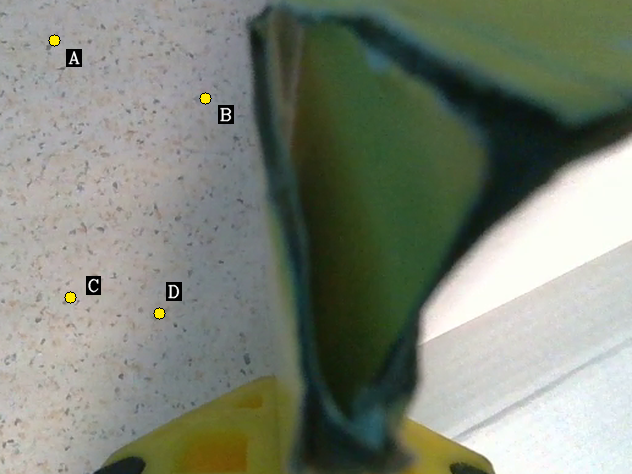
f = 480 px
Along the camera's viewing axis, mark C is 24.2 cm out.
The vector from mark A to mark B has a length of 9.7 cm.
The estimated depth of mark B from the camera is 27.8 cm.
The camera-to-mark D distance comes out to 24.7 cm.
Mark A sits 27.3 cm from the camera.
